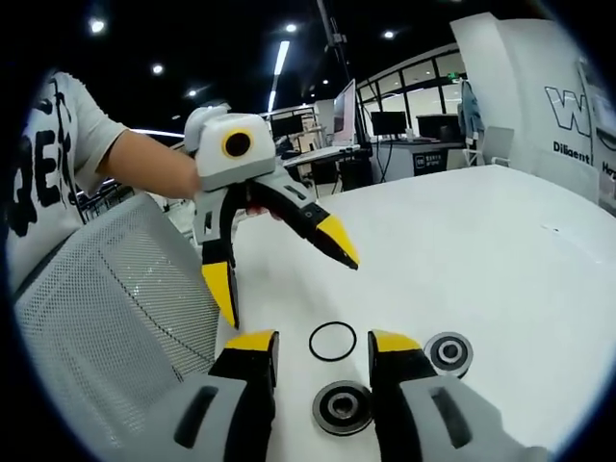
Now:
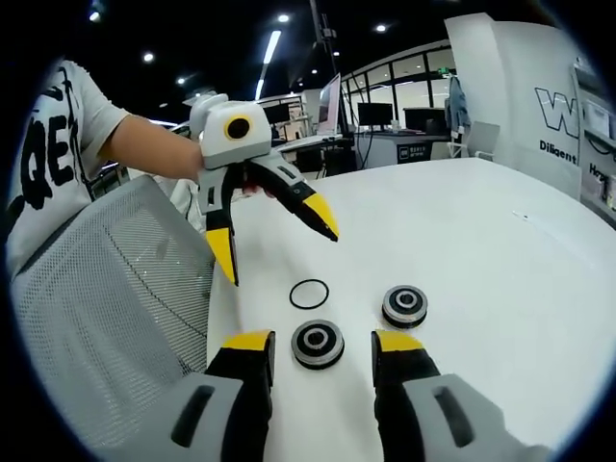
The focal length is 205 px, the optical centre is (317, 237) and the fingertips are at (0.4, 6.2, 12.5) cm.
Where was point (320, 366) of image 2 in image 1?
[345, 434]
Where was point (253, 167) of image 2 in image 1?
[257, 188]
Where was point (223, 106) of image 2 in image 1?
[220, 119]
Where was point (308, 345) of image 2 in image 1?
[333, 413]
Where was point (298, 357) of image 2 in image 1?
[322, 425]
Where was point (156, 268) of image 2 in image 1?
[158, 296]
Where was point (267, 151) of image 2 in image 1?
[271, 169]
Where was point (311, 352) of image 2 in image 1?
[337, 422]
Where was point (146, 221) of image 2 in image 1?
[146, 245]
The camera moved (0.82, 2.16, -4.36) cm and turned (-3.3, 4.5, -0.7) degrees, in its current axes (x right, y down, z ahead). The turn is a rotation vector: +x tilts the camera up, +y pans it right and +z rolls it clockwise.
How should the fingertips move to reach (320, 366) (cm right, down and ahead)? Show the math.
Same point in image 1: (345, 434)
Lens distortion: too large to triangulate
Depth by eye ~ 13.4 cm
Right of the camera ~ 0.3 cm
Down from the camera ~ 9.9 cm
Offset = (right, down, depth) - fingertips = (0.3, 9.9, 13.4) - (0.4, 6.2, 12.5) = (-0.1, 3.7, 0.9) cm
If I closed now, would that point be between the fingertips? no
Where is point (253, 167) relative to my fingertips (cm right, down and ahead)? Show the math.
Same point in image 1: (257, 188)
Lens distortion: too large to triangulate
Depth by eye ~ 20.8 cm
Right of the camera ~ -7.0 cm
Down from the camera ~ -7.6 cm
Offset = (right, down, depth) - fingertips = (-7.0, -7.6, 20.8) - (0.4, 6.2, 12.5) = (-7.4, -13.8, 8.3) cm
If I closed now, would that point be between the fingertips? no
